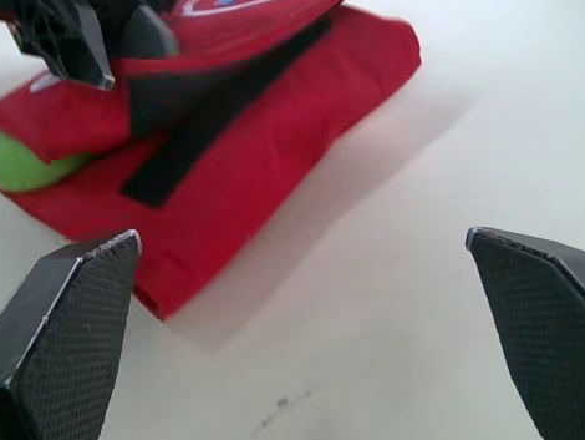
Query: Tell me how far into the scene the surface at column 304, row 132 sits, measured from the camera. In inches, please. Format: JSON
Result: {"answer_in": 9}
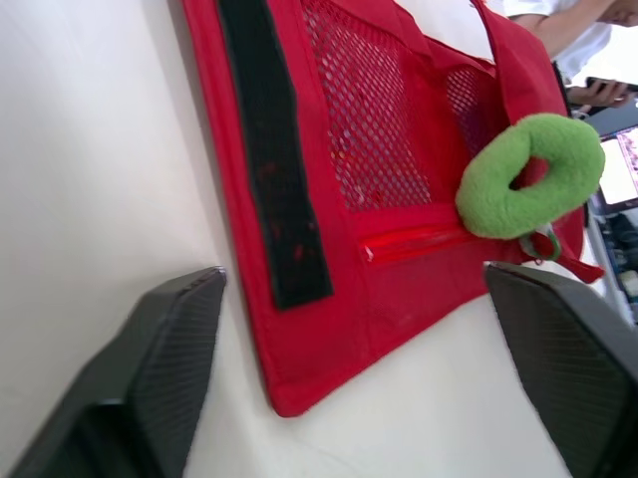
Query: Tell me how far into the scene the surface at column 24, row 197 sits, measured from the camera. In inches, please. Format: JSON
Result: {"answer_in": 3}
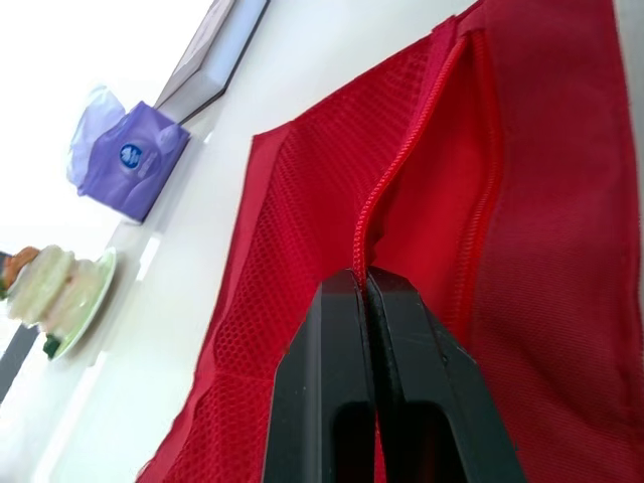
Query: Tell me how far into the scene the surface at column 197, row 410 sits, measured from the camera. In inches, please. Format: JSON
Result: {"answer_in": 5}
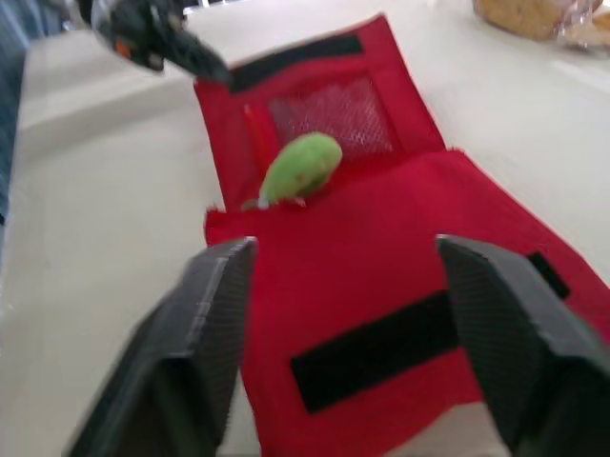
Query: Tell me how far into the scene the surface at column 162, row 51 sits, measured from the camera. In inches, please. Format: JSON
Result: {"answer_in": 13}
